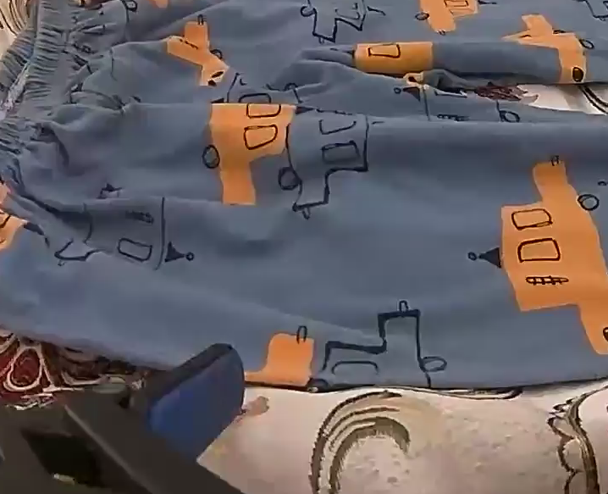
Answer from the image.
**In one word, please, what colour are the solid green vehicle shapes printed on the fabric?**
Orange

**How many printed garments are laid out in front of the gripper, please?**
Just one garment.

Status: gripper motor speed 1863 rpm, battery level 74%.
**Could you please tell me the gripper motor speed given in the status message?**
It is 1863 rpm.

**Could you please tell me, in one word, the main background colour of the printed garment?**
Blue

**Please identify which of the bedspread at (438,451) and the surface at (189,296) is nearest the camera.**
The bedspread at (438,451).

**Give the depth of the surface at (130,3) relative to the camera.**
14.0 inches.

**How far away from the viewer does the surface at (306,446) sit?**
6.4 inches.

